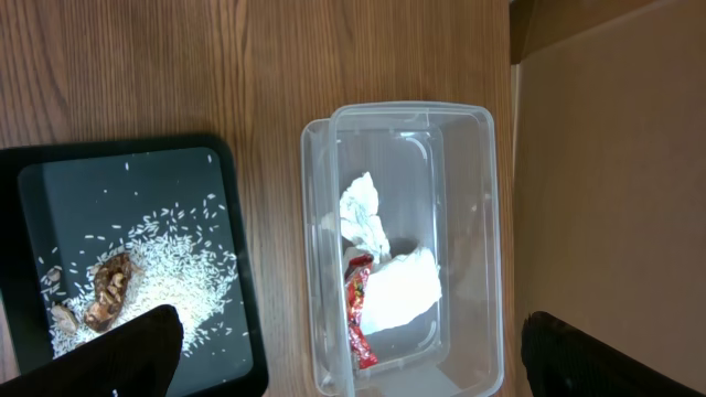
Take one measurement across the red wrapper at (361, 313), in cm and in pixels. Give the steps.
True size ≈ 12.7 cm
Opposite edges: (358, 257), (364, 369)
Size in pixels = √((364 − 358)² + (369 − 257)²) = 112 px
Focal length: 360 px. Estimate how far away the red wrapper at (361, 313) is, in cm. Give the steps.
Distance from the camera = focal length × true size ÷ size in pixels = 360 × 12.7 ÷ 112 = 40.8 cm
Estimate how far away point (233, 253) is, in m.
0.38
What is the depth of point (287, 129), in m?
0.40
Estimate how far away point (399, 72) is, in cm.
45.5
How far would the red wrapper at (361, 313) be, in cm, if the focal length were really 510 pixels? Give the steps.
Distance from the camera = focal length × true size ÷ size in pixels = 510 × 12.7 ÷ 112 = 57.8 cm
